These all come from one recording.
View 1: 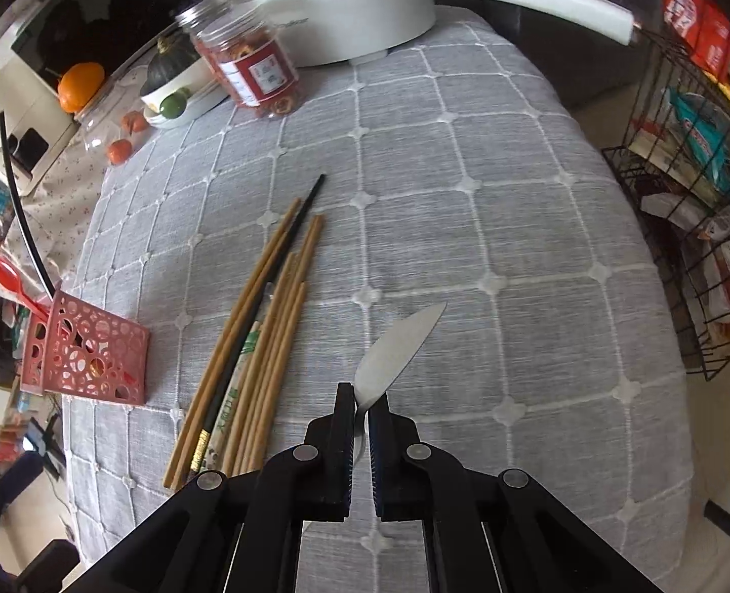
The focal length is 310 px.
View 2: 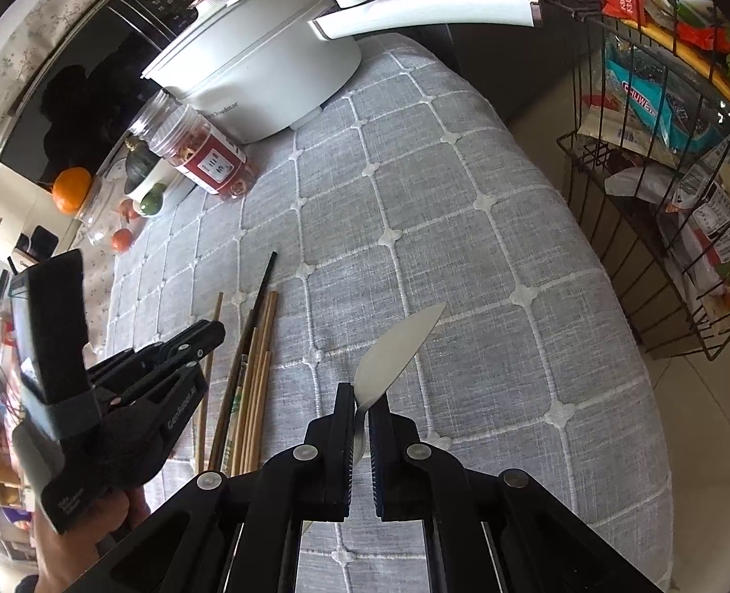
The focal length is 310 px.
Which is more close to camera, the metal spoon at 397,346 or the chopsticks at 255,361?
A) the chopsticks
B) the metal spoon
B) the metal spoon
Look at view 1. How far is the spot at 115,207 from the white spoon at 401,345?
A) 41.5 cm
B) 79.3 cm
A) 41.5 cm
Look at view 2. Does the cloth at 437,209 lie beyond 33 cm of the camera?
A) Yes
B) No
B) No
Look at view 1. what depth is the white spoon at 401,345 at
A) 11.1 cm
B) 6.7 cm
A) 11.1 cm
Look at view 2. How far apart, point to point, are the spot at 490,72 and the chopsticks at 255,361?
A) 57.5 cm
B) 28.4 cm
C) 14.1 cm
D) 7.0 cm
A) 57.5 cm
